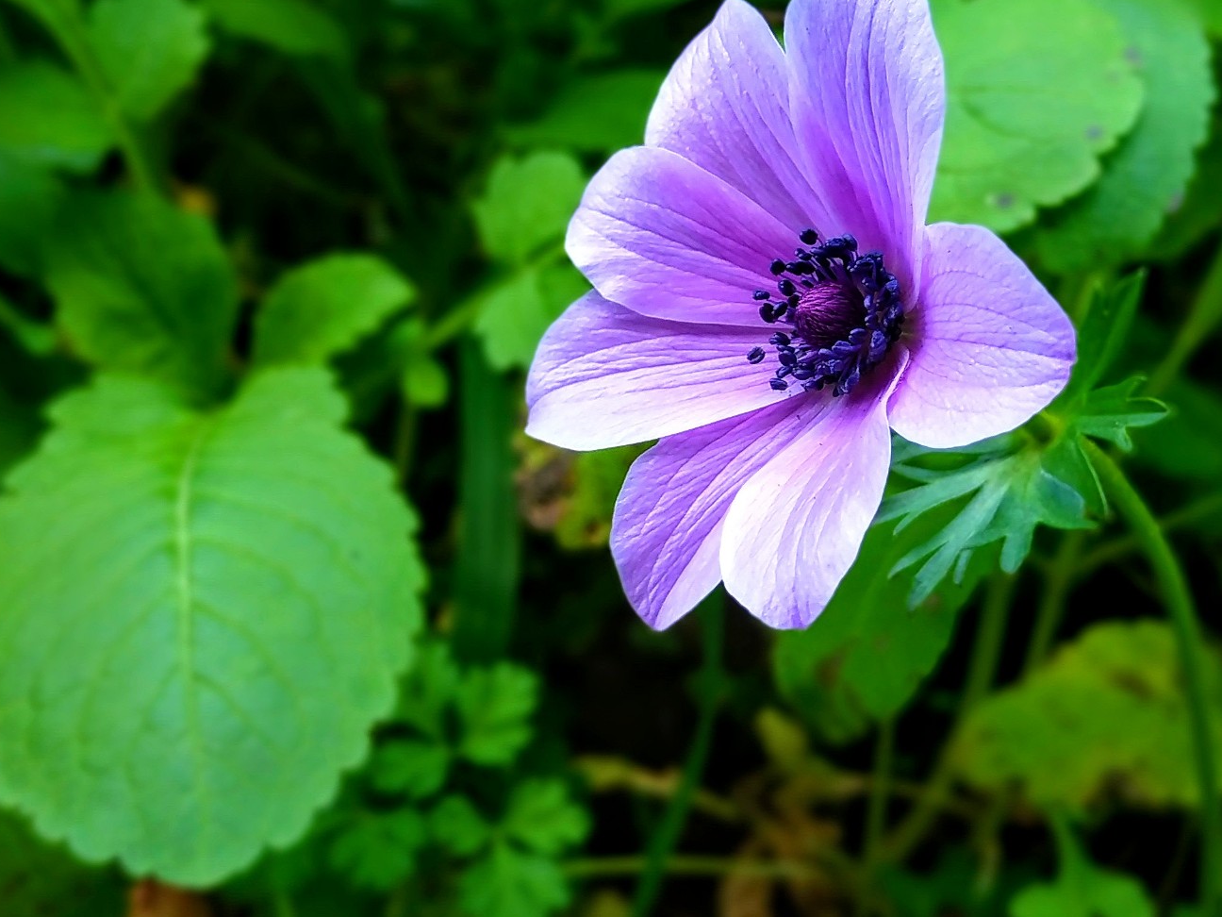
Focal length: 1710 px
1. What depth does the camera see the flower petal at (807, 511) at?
about 15.4cm
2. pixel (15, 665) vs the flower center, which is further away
pixel (15, 665)
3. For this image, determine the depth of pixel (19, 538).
about 22.3cm
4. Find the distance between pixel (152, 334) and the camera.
about 26.5cm
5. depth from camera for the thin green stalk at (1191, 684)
about 19.3cm
